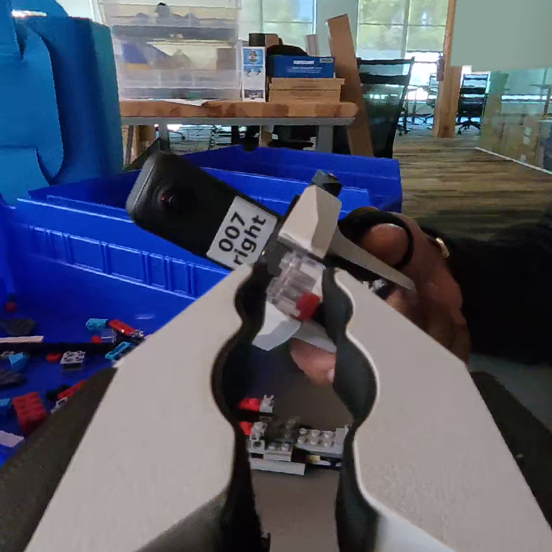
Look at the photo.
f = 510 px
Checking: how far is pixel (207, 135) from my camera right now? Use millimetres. Looks like 4102 mm.
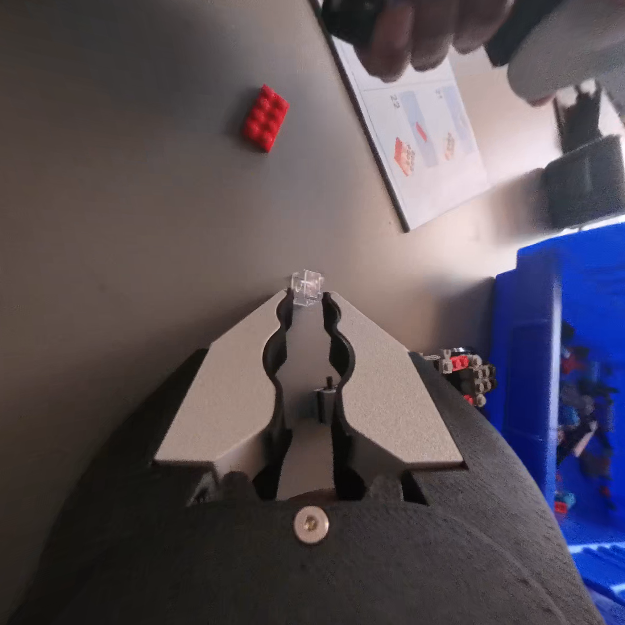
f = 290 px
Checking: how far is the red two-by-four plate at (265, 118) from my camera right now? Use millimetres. Looks like 158 mm.
